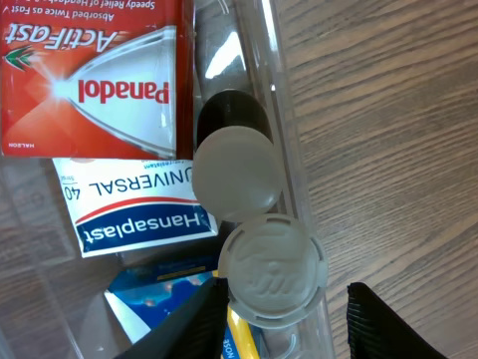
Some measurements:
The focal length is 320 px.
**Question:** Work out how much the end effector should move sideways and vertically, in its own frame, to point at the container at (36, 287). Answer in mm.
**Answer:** left 176 millimetres, down 95 millimetres

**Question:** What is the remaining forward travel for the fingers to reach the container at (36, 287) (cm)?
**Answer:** 9.8 centimetres

